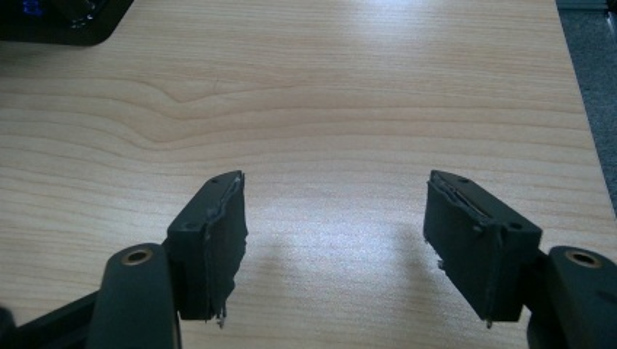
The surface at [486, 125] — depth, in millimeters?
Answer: Approximately 143 millimeters
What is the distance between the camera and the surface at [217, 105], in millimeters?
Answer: Approximately 162 millimeters
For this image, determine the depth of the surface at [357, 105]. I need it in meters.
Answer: Approximately 0.15 meters
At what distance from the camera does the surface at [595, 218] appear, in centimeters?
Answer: Approximately 12 centimeters
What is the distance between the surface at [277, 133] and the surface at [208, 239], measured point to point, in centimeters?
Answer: Approximately 9 centimeters
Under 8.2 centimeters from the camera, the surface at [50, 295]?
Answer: No
